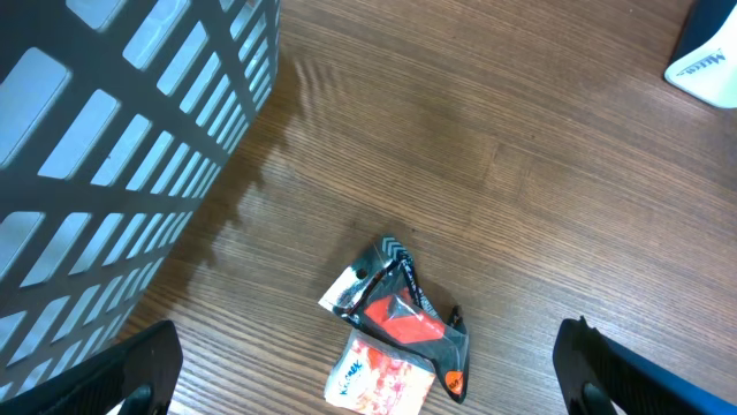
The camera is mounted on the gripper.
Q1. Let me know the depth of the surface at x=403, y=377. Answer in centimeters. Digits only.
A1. 28.5

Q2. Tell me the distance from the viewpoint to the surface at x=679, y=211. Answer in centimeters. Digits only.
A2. 36.1

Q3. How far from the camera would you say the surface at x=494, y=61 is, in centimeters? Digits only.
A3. 34.4

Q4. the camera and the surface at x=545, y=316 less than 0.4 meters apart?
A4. Yes

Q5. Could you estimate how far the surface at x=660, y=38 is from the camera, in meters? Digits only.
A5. 0.368

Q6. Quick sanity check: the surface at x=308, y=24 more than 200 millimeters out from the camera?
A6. Yes

